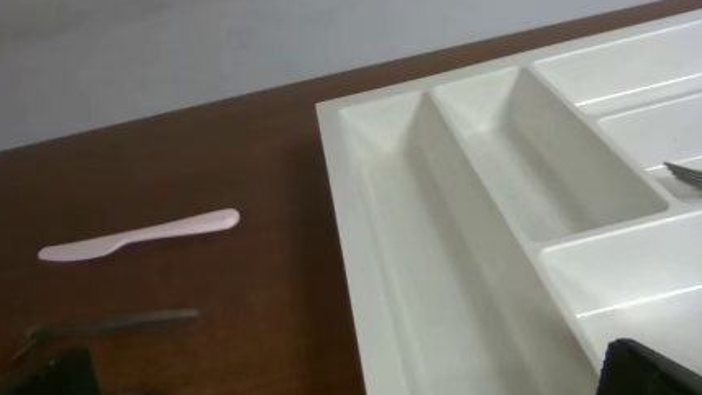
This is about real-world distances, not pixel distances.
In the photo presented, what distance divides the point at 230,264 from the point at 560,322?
0.225m

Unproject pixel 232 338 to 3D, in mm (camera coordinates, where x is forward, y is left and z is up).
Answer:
(325, 72, -85)

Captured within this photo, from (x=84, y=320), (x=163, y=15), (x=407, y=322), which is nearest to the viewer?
(x=407, y=322)

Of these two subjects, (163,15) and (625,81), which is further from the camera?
(163,15)

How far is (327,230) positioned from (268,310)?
7.8 centimetres

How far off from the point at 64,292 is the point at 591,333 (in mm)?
354

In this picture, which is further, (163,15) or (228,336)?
(163,15)

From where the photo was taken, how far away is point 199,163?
1.654 feet

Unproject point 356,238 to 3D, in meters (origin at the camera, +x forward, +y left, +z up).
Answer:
(0.301, -0.003, -0.023)

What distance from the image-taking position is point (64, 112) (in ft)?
1.974

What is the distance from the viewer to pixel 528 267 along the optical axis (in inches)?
10.52

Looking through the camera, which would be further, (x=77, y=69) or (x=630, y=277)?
(x=77, y=69)

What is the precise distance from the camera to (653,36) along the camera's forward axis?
1.393 feet

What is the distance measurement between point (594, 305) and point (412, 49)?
390 millimetres

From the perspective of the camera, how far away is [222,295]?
0.355 metres

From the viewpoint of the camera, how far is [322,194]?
1.388 feet

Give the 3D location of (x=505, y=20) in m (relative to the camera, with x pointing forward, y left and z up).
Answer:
(0.588, -0.173, 0.198)

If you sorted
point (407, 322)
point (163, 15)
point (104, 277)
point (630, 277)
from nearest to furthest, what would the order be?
point (630, 277) → point (407, 322) → point (104, 277) → point (163, 15)

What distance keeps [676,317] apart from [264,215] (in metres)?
0.279

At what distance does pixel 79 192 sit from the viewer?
506mm

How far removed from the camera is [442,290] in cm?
32.4

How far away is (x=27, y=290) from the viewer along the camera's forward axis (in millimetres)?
403

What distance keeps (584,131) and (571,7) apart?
30.9 cm
